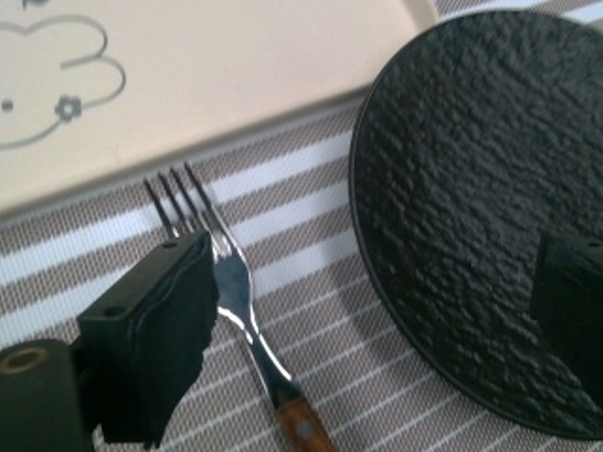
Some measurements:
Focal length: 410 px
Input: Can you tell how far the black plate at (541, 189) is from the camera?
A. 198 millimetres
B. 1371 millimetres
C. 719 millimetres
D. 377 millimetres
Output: A. 198 millimetres
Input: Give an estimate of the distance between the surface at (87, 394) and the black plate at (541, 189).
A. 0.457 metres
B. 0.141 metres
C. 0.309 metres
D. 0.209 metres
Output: D. 0.209 metres
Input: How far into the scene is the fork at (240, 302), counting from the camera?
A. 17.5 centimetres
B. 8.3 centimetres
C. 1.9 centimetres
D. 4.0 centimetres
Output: A. 17.5 centimetres
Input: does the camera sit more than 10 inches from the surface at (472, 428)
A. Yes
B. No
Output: B. No
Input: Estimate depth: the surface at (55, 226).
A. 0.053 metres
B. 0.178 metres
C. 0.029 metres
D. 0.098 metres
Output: B. 0.178 metres
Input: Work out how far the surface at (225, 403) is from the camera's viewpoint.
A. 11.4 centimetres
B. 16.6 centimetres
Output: B. 16.6 centimetres
